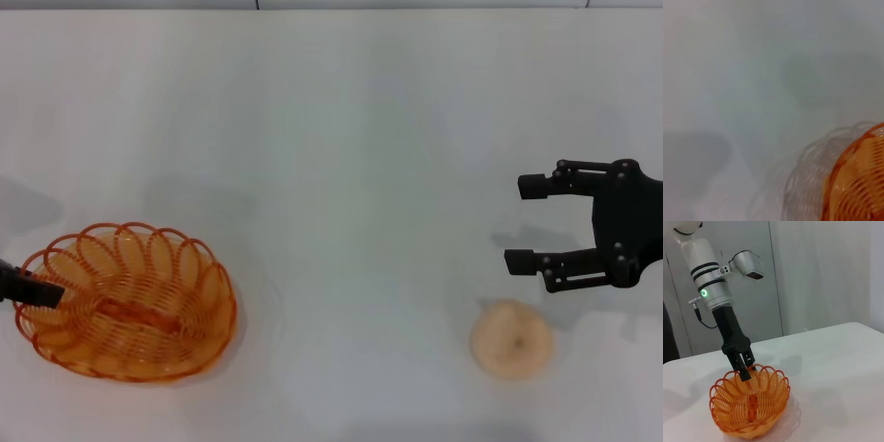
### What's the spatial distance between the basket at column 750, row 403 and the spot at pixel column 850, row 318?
The distance from the basket at column 750, row 403 to the spot at pixel column 850, row 318 is 65.4 centimeters.

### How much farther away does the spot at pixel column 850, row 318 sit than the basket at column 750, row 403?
Subtracting the depth of the basket at column 750, row 403 from that of the spot at pixel column 850, row 318 gives 53.3 centimeters.

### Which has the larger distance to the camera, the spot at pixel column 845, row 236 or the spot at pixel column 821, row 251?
Of the spot at pixel column 845, row 236 and the spot at pixel column 821, row 251, the one sitting further away is the spot at pixel column 821, row 251.

